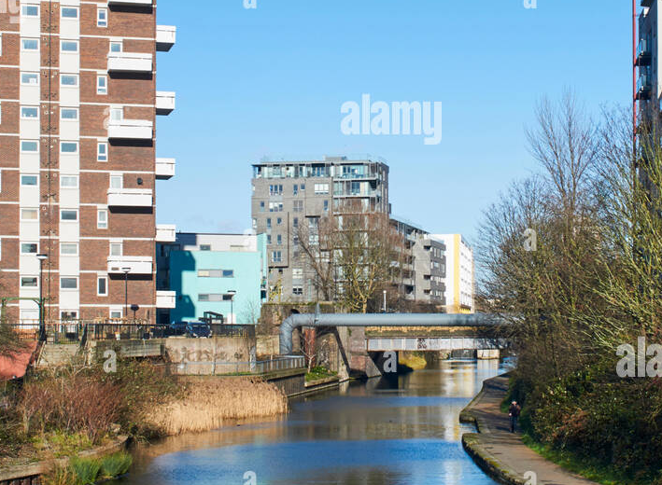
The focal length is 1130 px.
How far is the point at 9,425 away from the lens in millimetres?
34902

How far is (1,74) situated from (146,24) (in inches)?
375

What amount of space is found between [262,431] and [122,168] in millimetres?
27109

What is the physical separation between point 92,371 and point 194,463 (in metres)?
6.22

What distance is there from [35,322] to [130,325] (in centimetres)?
588

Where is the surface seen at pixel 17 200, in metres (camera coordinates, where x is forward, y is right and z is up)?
(72.01, -19.64, 2.65)

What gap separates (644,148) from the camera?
36627 mm

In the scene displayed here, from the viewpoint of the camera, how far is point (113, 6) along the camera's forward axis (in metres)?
72.7

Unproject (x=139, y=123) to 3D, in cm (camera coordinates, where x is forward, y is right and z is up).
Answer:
(7290, -1226, 766)

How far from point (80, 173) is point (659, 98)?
119 feet

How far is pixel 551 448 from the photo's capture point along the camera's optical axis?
36599mm

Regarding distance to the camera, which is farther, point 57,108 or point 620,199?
point 57,108

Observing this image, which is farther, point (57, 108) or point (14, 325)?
point (57, 108)

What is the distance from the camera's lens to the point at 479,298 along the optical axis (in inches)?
2444

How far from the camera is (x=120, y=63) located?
237ft

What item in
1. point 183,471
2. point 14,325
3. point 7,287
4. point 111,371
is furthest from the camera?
point 7,287

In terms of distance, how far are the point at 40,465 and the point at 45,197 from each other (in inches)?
1635

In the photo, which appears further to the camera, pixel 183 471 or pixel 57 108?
pixel 57 108

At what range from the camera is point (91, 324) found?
215ft

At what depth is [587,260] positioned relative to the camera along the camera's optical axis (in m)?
39.6

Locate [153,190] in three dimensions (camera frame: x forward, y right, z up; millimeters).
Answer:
(73532, -11414, 3370)

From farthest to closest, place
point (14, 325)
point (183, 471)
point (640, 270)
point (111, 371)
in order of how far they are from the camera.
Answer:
point (14, 325), point (111, 371), point (183, 471), point (640, 270)

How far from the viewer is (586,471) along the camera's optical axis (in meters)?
30.9
